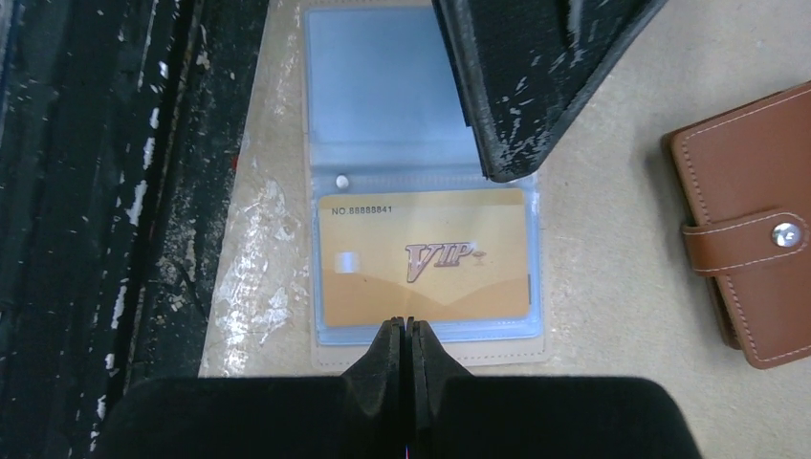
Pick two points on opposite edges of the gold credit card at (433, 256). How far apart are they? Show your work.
True size ≈ 8.6 cm
Edge pixels: (321, 261), (526, 253)
Size in the image = √((526 - 321)² + (261 - 253)²) = 205 px
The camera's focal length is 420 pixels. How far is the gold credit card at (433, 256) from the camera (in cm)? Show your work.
Depth = focal length × true size / size in the image = 420 × 8.6 / 205 = 17.6 cm
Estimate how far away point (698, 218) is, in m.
0.168
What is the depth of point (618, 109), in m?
0.182
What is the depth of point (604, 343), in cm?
18.7
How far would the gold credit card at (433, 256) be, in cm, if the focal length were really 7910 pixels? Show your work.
Depth = focal length × true size / size in the image = 7910 × 8.6 / 205 = 331.8 cm
